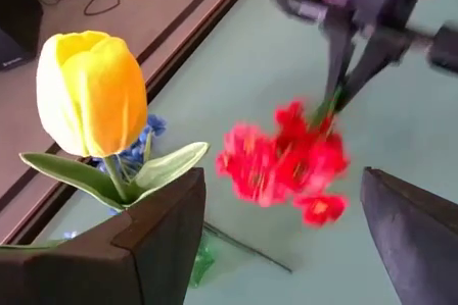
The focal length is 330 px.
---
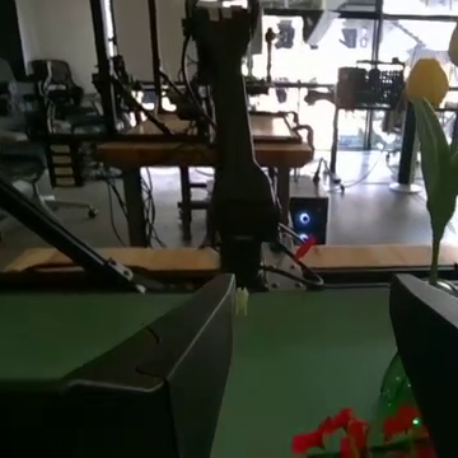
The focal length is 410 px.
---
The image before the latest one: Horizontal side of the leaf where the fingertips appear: right
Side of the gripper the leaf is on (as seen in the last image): right
